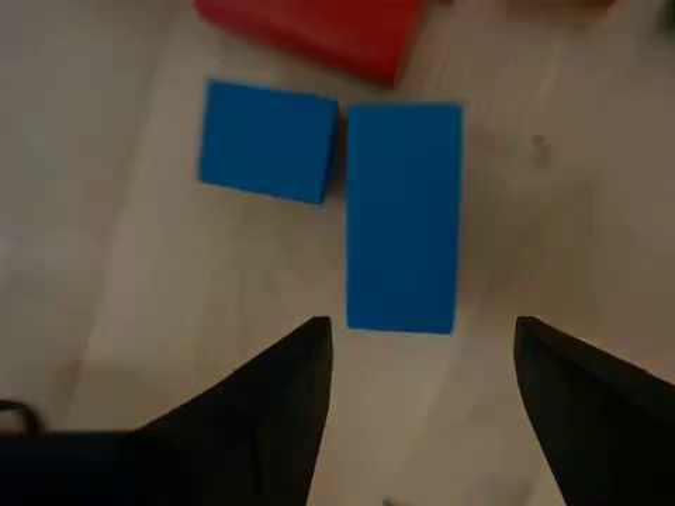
From the viewpoint of this photo, the spot at pixel (370, 383) is 153 millimeters away.
The range from the camera to the long blue block located at (404, 215) is 113 millimeters.
Along the camera's viewing axis, the spot at pixel (40, 104) is 171 millimeters out.
